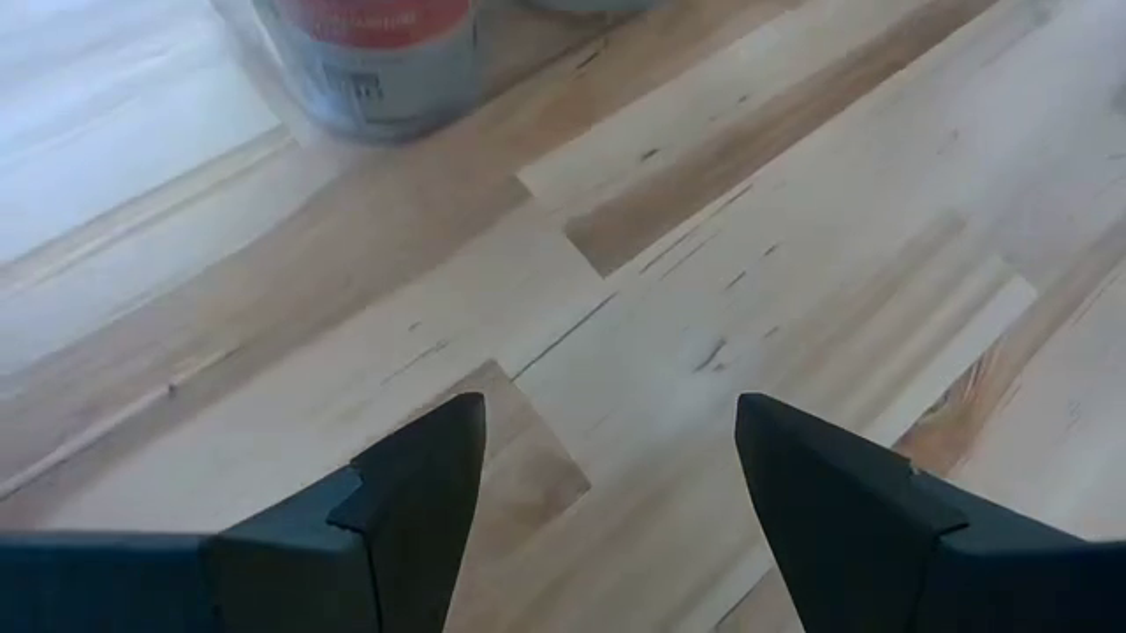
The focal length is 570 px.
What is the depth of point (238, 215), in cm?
16.2
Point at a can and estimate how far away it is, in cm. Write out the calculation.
Position in the image: (380, 55)
Edge pixels: (287, 70), (479, 70)
Span in pixels = 479 - 287 = 192 px
Actual span ≈ 5.5 cm
Depth = focal length · actual span / span in pixels = 570 · 5.5 / 192 = 16.3 cm
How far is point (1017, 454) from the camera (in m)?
0.162
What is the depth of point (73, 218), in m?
0.157
